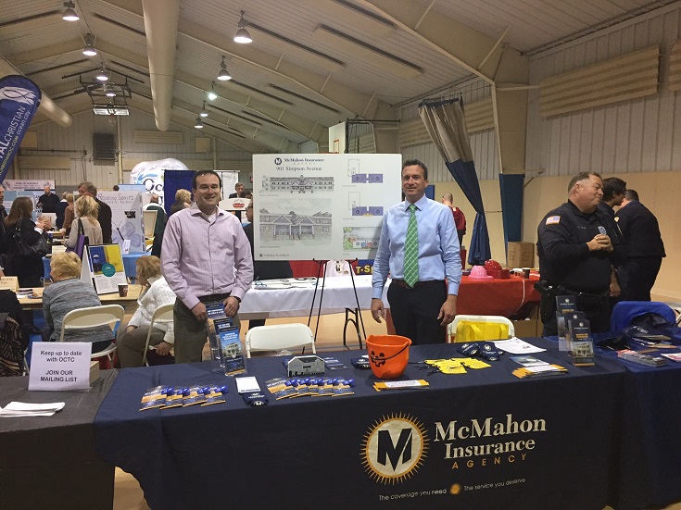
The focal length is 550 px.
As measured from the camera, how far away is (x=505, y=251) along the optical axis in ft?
29.5

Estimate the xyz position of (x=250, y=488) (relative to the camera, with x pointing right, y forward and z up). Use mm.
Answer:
(-288, 1756, -748)

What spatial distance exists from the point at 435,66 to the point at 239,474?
8.78 meters

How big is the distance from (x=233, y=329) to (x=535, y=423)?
1168 millimetres

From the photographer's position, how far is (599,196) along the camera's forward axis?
8.95 feet

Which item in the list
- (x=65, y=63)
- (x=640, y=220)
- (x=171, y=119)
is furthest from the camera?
(x=171, y=119)

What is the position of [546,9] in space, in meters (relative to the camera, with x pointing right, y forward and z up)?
(2.49, 6.64, 2.98)

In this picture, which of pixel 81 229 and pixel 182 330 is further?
pixel 81 229

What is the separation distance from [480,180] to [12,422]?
900 centimetres

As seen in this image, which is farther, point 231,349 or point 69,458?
point 231,349

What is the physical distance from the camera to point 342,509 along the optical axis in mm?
1836

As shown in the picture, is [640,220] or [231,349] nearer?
[231,349]

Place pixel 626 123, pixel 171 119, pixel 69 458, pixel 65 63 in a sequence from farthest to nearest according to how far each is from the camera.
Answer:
pixel 171 119, pixel 65 63, pixel 626 123, pixel 69 458

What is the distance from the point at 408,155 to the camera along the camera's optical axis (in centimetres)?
1255

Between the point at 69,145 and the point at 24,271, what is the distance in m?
15.1

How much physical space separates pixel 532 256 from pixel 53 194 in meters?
10.2

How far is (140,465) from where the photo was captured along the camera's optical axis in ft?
5.41

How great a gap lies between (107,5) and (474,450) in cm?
1001

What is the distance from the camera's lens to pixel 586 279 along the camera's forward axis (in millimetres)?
2695

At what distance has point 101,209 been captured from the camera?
6129 millimetres

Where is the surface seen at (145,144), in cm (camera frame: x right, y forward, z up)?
(-708, 1984, 399)

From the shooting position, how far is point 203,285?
105 inches

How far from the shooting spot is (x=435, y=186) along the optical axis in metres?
11.5
